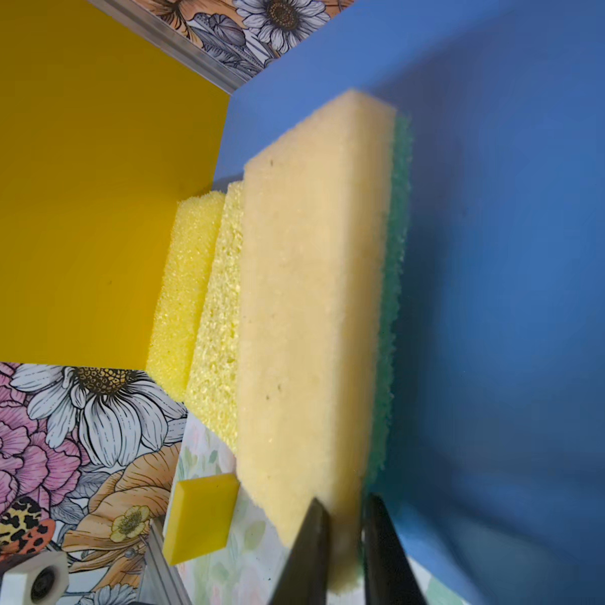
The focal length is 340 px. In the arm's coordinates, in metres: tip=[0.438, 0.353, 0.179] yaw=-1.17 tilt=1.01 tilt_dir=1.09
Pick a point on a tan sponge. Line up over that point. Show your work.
Tan sponge: at (305, 314)
Going straight down, the gripper lands at: (388, 500)
Offset right in the picture ~ -0.001 m
Offset up in the picture ~ 0.051 m
Picture right, in the arm's axes = (cos(yaw), sin(yaw)) = (cos(-1.17), sin(-1.17)) = (0.390, -0.921)
Picture up, in the arm's axes = (-sin(yaw), cos(yaw)) = (0.921, 0.390)
Move = offset right * picture right + offset up * picture up = -0.001 * (0.390, -0.921) + 0.051 * (0.921, 0.390) = (0.047, 0.021) m
New position = tip + move = (0.438, 0.353) + (0.047, 0.021) = (0.485, 0.374) m
Length of the move = sqrt(0.047**2 + 0.021**2) = 0.051 m
Lined up already (within 0.02 m)? 0.051 >= 0.02, so no
